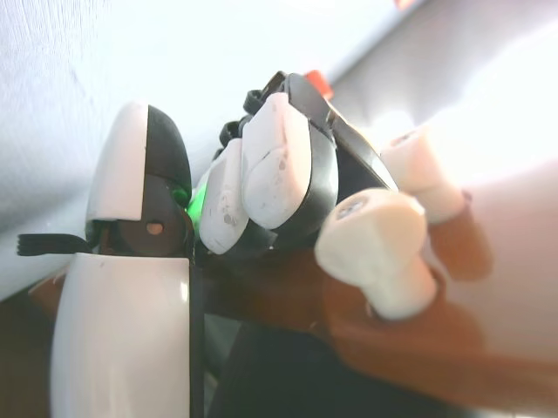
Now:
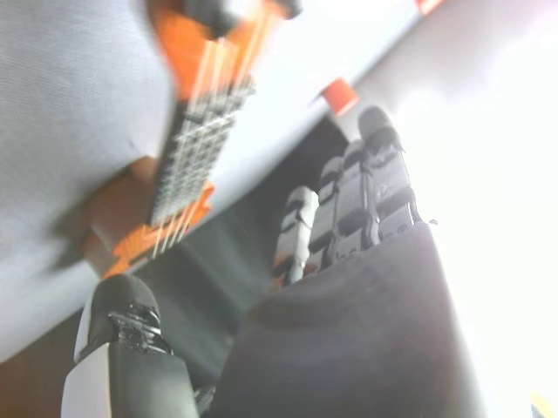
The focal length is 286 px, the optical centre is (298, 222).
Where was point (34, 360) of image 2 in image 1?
out of view
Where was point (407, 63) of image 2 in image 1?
[382, 68]
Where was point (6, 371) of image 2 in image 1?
out of view
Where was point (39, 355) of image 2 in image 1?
out of view
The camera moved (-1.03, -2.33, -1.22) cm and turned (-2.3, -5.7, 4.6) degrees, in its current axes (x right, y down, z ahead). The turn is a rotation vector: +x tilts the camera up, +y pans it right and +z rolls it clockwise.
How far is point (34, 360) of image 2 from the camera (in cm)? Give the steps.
In image 1: out of view, so can't triangulate
Depth ≈ 49.9 cm
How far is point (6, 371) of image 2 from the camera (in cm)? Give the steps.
In image 1: out of view, so can't triangulate
Depth ≈ 47.6 cm
